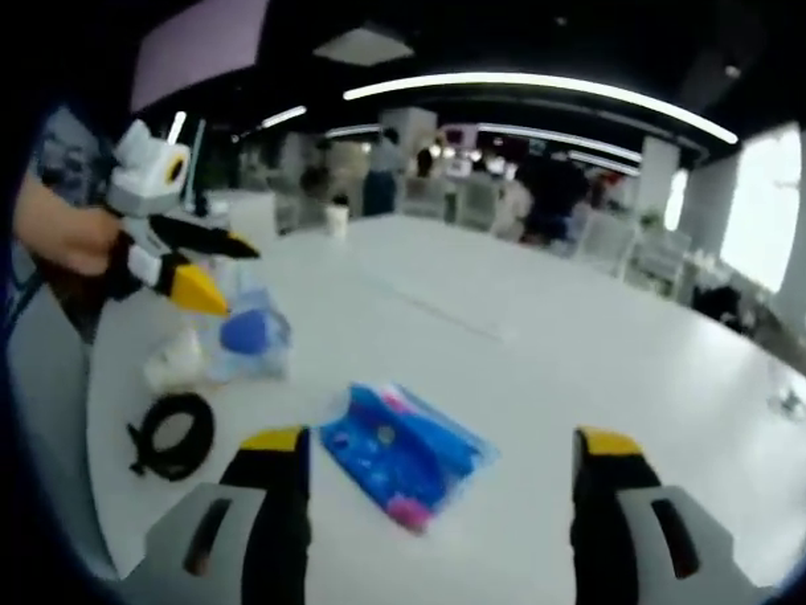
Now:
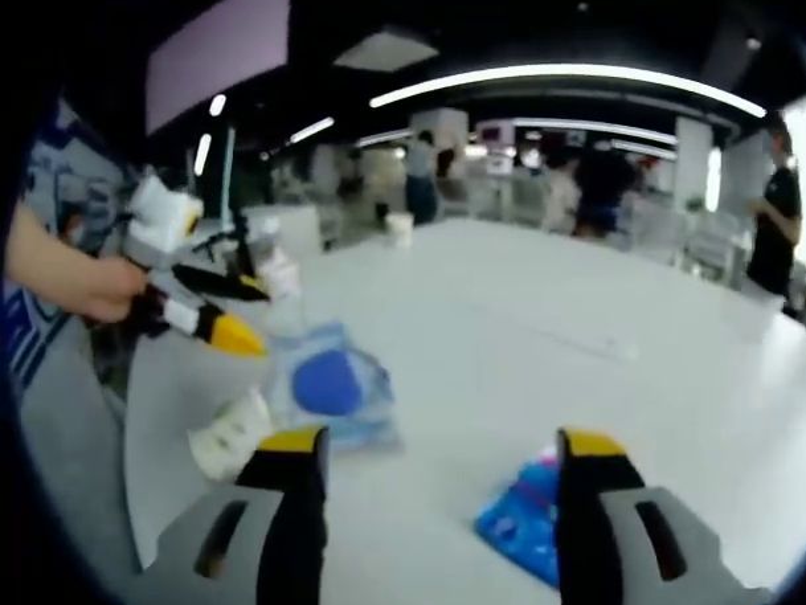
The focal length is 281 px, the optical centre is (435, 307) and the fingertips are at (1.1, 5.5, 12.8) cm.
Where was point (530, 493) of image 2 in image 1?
[362, 412]
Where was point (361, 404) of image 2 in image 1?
[265, 348]
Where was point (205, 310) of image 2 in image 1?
[169, 258]
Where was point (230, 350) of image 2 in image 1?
[190, 306]
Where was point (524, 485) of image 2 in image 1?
[357, 405]
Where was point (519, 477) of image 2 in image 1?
[352, 396]
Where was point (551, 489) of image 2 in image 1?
[375, 410]
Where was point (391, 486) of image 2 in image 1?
[271, 403]
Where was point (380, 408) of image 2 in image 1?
[278, 351]
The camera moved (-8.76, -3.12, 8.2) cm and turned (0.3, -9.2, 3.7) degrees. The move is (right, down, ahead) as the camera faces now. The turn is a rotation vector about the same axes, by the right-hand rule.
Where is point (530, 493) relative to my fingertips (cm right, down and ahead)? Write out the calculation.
In image 1: (362, 412)
Lens distortion: too large to triangulate
Depth by eye ≈ 15.6 cm
Right of the camera ≈ 6.5 cm
Down from the camera ≈ 12.9 cm
From the fingertips = (right, down, depth) - fingertips = (6.5, 12.9, 15.6) - (1.1, 5.5, 12.8) = (5.4, 7.4, 2.8) cm
Would closing now pinch that exact spot? no
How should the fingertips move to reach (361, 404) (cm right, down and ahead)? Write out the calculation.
In image 1: (265, 348)
Lens distortion: large, but it mostly cancels out here
With the camera's turn undone = (265, 348) rotated by (-0.3, 9.2, -3.7) degrees = (324, 355)
Shift in y = 355 - 404 = -49 px
Pixels from centre = 355 - 307 = 48 px
Depth = (focal length × move down - pixels from centre × move ahead) / shift = (281 × (-3.12) - 48 × 8.2) / (-49) = (-876.72 - 393.6) / (-49) = -1270.32 / (-49) = 25.9 cm
Right of the camera ≈ -7.3 cm
Down from the camera ≈ 9.5 cm
From the fingertips = (right, down, depth) - fingertips = (-7.3, 9.5, 25.9) - (1.1, 5.5, 12.8) = (-8.4, 4.0, 13.1) cm
Would closing now pinch that exact spot? no
